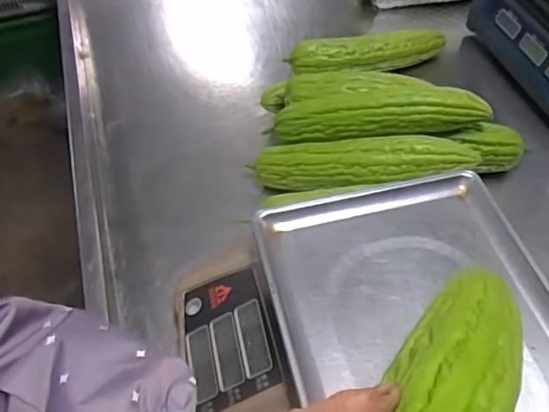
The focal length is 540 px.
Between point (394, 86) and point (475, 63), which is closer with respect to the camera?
point (394, 86)

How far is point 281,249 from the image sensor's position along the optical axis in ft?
1.68

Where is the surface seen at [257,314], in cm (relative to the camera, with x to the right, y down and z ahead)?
(-1.6, 10.5, 51.8)

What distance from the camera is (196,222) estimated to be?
2.242ft

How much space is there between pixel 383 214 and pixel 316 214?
0.07 m

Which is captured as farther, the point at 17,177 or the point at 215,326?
the point at 17,177

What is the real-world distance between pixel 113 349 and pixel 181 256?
0.34m

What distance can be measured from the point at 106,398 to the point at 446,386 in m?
0.16

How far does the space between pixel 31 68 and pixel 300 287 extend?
175.2 centimetres

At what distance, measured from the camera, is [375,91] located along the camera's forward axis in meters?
0.67

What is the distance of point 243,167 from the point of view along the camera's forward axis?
725 millimetres

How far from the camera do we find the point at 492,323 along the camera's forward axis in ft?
0.92

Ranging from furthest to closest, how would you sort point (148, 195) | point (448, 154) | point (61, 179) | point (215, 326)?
point (61, 179)
point (148, 195)
point (448, 154)
point (215, 326)

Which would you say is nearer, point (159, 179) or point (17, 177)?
point (159, 179)

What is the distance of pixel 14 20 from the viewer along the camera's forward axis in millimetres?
1798

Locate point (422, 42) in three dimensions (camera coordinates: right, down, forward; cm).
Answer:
(23.1, -25.5, 83.4)

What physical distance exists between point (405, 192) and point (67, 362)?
0.37 meters

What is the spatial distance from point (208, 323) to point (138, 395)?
0.26 meters

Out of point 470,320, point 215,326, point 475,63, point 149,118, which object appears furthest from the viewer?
point 475,63

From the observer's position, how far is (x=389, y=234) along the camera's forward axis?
52.7 cm

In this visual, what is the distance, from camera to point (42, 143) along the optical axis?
1.84 meters

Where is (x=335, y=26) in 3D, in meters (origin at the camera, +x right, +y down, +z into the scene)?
(0.115, -0.336, 1.003)

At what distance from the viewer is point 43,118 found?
187.2 centimetres
